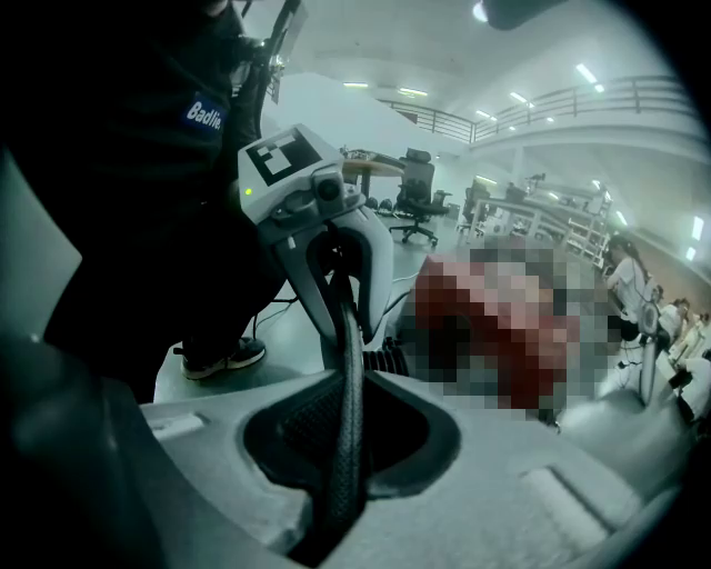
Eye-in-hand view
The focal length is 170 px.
Camera-to-pixel (268, 227) range? Reply in plain English. -> Looking through the camera, pixel (268, 227) is about 0.137 m away.
Point to the office chair, then give the depth in metres. -> (419, 183), 1.972 m
